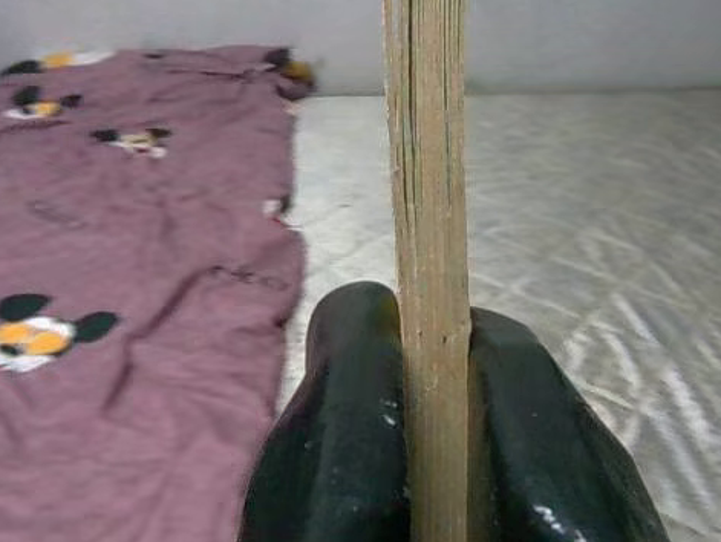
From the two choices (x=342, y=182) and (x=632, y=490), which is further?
(x=342, y=182)

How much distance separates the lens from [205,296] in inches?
26.82

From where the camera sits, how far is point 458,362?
78mm

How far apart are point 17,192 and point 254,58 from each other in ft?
1.760

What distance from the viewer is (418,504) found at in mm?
78

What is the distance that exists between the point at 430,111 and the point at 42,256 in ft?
2.566

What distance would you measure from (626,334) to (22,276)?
2.208ft

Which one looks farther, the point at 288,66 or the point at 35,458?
the point at 288,66

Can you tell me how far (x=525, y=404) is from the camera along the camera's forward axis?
0.220 ft

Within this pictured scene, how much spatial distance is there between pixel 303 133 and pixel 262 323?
57.2cm

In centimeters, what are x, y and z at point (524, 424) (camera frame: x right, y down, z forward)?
(1.7, 1.6, 6.5)

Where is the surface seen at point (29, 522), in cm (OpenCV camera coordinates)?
(-23.5, 18.0, 45.1)

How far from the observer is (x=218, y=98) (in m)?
1.164

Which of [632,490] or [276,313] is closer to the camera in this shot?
[632,490]

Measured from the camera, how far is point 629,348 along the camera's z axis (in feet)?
2.065

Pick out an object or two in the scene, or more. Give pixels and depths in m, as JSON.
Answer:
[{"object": "upright book", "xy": [424, 144], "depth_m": 0.079}]

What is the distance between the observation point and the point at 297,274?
73.7cm

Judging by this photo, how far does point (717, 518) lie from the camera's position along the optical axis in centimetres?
46.1
